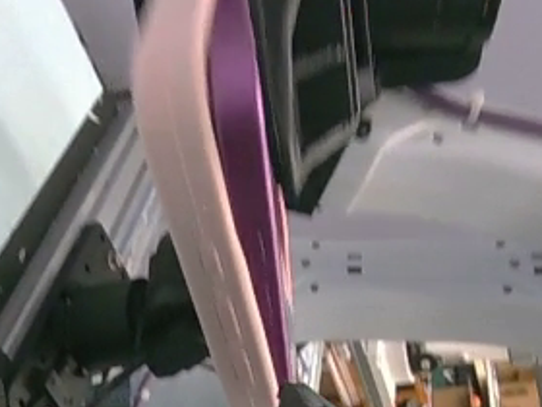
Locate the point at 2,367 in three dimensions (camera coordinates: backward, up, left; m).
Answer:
(-0.450, -0.102, 0.168)

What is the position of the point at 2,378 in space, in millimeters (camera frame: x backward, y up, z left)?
(-447, -109, 167)

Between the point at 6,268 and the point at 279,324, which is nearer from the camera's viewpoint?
the point at 279,324

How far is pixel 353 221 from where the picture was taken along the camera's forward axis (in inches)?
19.15

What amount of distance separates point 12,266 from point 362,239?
0.233 metres

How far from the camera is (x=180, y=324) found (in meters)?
0.456

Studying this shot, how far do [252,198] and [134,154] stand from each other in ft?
1.953

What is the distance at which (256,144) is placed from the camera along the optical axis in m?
0.130

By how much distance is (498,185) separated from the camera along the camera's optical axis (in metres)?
0.386

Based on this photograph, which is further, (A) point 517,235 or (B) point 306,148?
(A) point 517,235

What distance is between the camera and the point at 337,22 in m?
0.240

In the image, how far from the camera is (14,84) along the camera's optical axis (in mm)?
550

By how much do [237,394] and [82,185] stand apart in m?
0.495

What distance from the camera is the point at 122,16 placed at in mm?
733

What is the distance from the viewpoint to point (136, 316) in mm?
495

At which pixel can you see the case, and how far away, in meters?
(204, 208), 0.128 meters

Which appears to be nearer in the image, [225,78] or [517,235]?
[225,78]

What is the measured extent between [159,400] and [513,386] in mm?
4238
